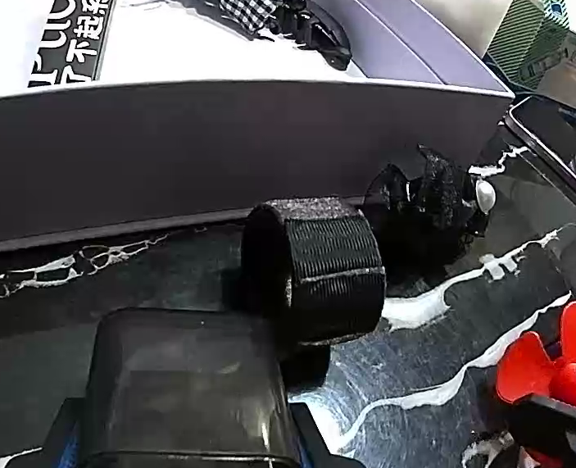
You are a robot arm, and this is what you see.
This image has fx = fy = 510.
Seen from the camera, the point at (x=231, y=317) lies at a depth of 11.8 cm.
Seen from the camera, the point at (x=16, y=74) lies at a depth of 19.7 cm.
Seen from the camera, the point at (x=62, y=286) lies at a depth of 14.1 cm.
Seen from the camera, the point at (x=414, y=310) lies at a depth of 17.8 cm.
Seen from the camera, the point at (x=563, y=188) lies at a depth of 28.0 cm.
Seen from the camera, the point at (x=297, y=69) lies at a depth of 25.8 cm.
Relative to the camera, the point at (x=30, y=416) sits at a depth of 11.3 cm.
